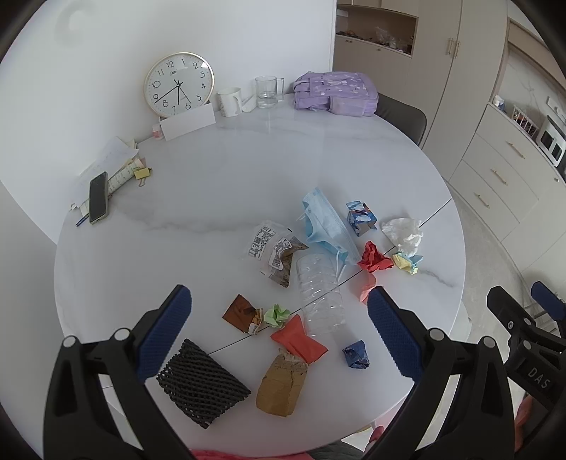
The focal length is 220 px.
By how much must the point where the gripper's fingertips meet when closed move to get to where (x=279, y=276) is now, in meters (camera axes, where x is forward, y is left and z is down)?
(0.223, -0.003, 0.041)

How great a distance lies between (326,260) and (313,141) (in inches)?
15.24

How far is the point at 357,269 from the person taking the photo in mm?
378

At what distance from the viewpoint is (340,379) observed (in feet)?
0.888

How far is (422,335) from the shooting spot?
0.065 meters

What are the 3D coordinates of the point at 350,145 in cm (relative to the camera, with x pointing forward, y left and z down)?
(60.1, -21.7, -25.5)

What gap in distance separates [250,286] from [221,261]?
7.4cm

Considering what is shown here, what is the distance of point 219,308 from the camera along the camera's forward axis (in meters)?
0.343

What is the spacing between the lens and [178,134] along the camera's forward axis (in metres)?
0.656

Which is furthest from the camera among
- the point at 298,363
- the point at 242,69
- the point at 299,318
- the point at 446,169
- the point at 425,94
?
the point at 446,169

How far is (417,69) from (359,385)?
2227 mm

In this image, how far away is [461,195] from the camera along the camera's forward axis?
57.92 inches

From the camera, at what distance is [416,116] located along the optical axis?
638 millimetres

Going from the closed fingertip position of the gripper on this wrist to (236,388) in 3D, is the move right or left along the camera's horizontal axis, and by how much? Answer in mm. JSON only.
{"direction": "left", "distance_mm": 60}

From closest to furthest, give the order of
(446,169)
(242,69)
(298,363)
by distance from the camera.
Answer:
(298,363) < (242,69) < (446,169)

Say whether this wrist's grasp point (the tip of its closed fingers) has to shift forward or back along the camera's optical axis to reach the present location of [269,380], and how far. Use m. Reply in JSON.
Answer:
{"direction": "forward", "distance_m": 0.123}

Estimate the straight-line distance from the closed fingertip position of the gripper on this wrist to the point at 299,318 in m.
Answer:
0.214

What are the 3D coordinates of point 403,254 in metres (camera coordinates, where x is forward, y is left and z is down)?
(0.368, -0.239, 0.046)

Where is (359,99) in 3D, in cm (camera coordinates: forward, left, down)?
(65.8, -29.6, -47.7)

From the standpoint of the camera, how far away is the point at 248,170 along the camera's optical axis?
0.539 meters

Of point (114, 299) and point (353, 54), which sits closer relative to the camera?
point (114, 299)

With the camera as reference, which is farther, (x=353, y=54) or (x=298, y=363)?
(x=353, y=54)

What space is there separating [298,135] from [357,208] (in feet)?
1.191

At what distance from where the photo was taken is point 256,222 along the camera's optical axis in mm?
444

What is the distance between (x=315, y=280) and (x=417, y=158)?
0.553m

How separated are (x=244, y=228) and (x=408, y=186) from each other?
435mm

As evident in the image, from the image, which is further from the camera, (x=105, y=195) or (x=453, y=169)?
(x=453, y=169)
